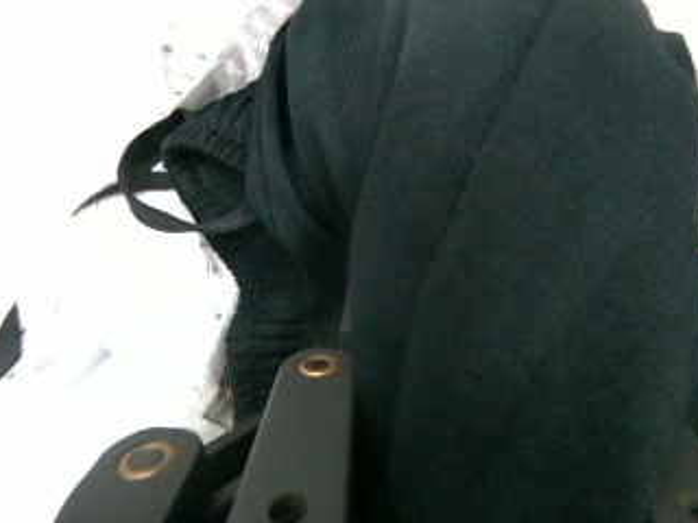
(1) How far are the garment near x=513, y=238 and the point at x=459, y=184 from each other (cm)? Tell me briefly.
Solution: approx 1.1 cm
(2) Distance of the point at x=238, y=210 relative to the point at x=548, y=219 (cm)? Tell me briefly.
Solution: Straight line: 9.4 cm.
(3) Find the distance between the garment near x=513, y=238 and the camera. Answer in cm. Answer in a sentence.
Solution: I'd say 6.1 cm.
(4) Measure the point at x=467, y=375 to the point at x=664, y=260, straight line. Answer in cm. Answer in a sentence.
Solution: It's about 2.9 cm.
(5) What is the depth value of the point at x=467, y=375 (cm)? Answer in a sentence.
Solution: It's 6.1 cm away.
(6) Range to the point at x=535, y=92 (cm)? Answer in a sentence.
Solution: It's about 6.1 cm away.
(7) Which is the far one, the point at x=238, y=210 or the point at x=459, y=184? Answer in a sentence.
Solution: The point at x=238, y=210 is further.
(8) what depth is the point at x=542, y=299 at
Answer in cm. Answer in a sentence.
Solution: I'd say 5.9 cm.
